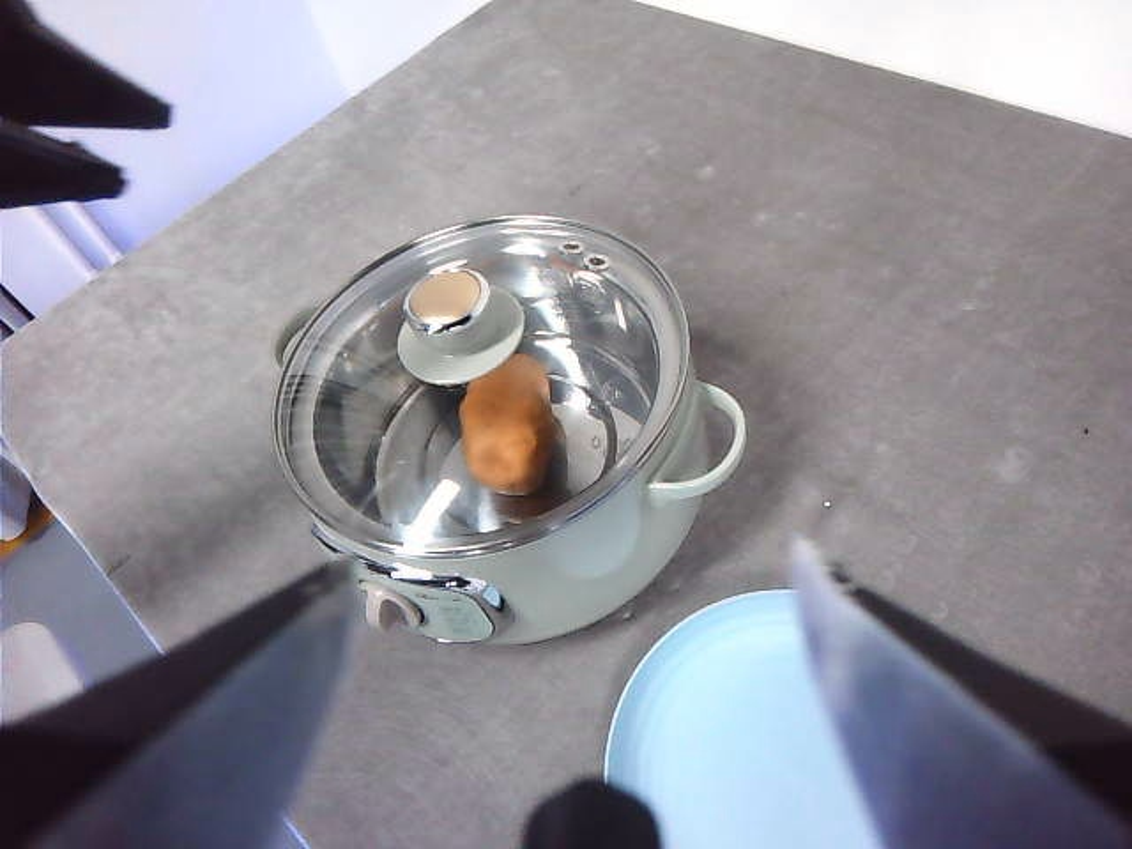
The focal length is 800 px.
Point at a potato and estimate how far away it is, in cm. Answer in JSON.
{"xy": [510, 427], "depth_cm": 46.5}
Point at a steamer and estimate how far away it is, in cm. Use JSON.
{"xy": [533, 540], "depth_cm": 39.1}
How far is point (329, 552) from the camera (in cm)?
43.9
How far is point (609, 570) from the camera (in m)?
0.44
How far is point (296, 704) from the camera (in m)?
0.11
